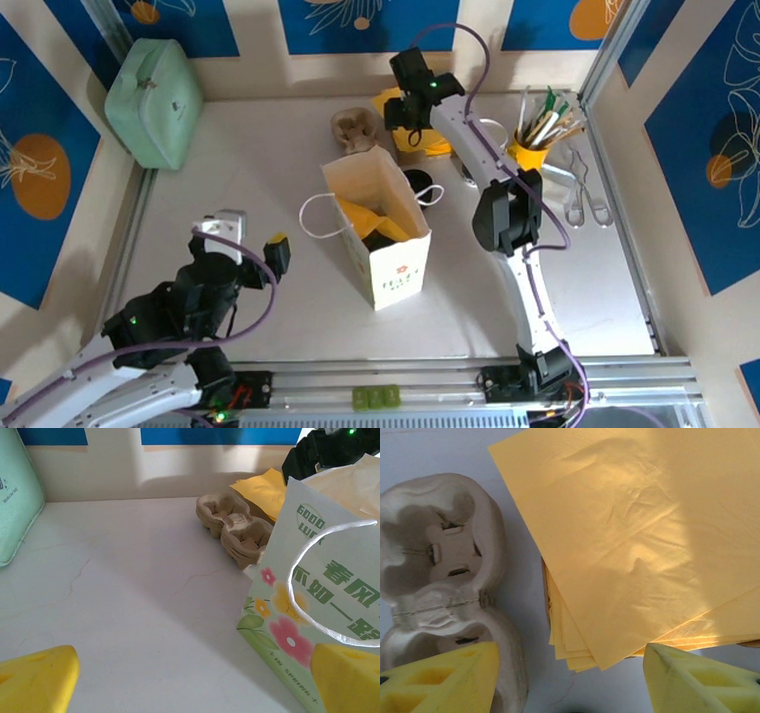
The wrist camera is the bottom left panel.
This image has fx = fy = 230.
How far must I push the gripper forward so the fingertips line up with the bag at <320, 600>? ~4.4 in
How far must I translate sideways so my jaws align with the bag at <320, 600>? Right: 4.6 in
